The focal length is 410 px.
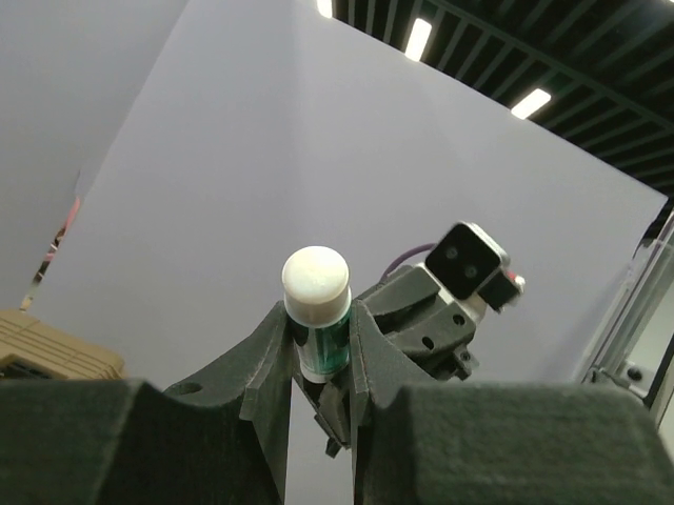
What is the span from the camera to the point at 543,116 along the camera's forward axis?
297.8cm

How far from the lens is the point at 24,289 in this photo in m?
0.84

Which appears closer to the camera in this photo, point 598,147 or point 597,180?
point 597,180

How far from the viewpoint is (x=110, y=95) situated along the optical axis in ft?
2.53

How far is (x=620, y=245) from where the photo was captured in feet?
2.55

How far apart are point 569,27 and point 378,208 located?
2.08 meters

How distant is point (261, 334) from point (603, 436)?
0.09 meters

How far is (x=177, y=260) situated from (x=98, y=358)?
23.9 cm

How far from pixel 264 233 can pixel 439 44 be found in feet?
8.65

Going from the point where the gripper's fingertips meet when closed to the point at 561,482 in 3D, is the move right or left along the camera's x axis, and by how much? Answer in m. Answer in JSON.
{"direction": "right", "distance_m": 0.022}

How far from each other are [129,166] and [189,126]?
0.480ft

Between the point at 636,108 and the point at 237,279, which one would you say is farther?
the point at 636,108

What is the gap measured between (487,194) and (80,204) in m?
0.81

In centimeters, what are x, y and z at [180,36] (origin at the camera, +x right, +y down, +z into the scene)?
(-31.2, -43.2, 79.7)

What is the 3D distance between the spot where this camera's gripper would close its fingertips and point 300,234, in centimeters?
65.9

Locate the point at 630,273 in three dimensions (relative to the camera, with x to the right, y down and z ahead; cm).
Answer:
(55.3, 3.0, 78.0)

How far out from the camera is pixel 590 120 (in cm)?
271.8

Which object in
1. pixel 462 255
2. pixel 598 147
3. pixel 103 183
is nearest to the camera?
pixel 462 255

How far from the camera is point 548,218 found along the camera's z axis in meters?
0.78

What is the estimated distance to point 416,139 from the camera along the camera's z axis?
77.8cm

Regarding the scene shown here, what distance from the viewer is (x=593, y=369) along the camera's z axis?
2.506ft

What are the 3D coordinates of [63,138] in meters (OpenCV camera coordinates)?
(-0.494, -0.213, 0.728)

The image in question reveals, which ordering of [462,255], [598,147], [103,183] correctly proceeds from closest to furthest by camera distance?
[462,255], [103,183], [598,147]

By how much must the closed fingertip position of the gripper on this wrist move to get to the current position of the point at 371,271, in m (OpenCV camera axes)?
(0.066, 0.009, 0.649)

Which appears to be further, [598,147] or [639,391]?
[598,147]

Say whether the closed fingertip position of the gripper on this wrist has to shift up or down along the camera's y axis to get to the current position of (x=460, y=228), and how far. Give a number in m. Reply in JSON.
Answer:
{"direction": "up", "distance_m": 0.038}

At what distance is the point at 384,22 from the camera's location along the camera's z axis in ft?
9.43
